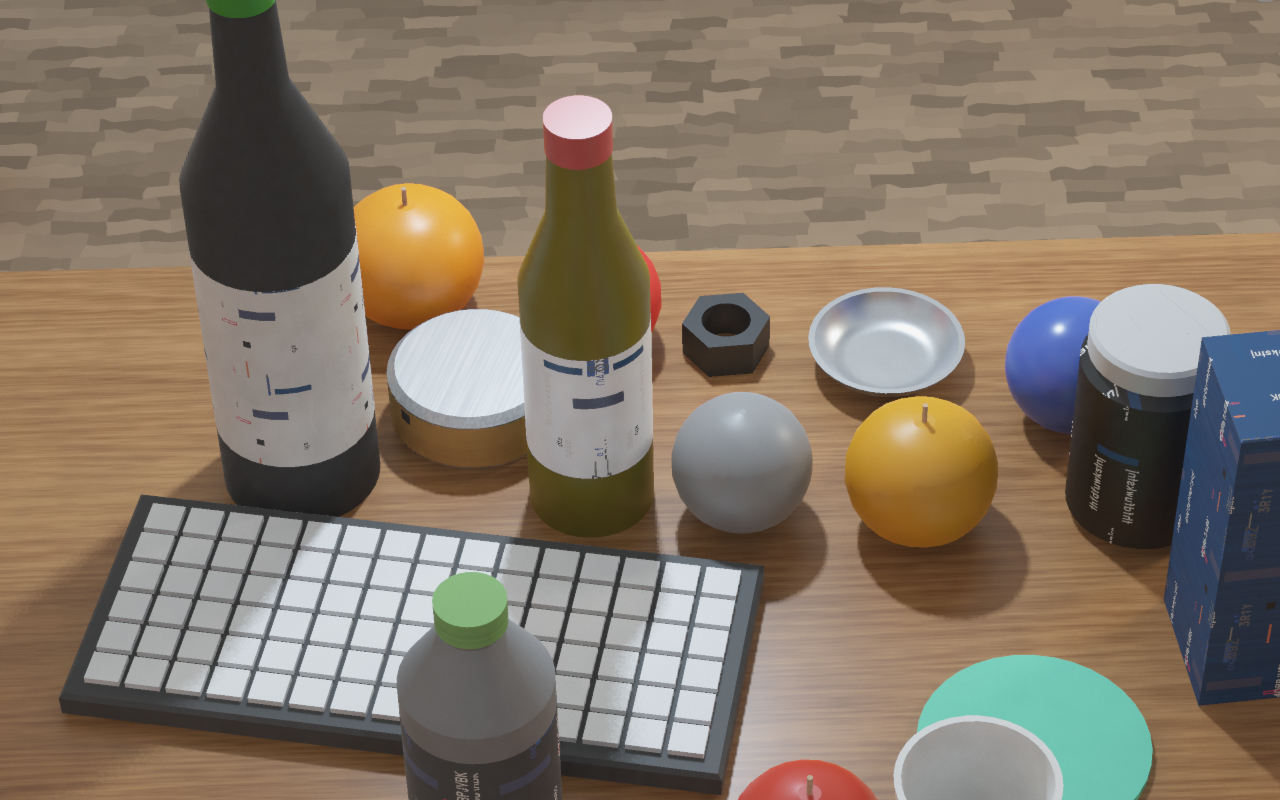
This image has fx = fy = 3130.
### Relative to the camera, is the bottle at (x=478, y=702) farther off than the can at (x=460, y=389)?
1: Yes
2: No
2

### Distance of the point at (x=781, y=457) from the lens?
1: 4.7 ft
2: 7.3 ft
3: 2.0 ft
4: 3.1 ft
1

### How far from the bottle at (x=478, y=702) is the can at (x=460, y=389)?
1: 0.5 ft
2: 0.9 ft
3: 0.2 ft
2

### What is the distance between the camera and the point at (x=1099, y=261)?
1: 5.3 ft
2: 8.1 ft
1

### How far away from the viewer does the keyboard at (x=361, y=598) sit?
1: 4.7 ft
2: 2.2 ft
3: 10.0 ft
1

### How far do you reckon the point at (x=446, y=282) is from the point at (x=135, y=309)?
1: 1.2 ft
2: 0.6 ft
2

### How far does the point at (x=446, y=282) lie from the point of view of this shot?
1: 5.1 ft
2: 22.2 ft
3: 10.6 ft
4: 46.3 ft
1

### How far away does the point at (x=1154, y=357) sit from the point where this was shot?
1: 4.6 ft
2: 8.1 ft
1

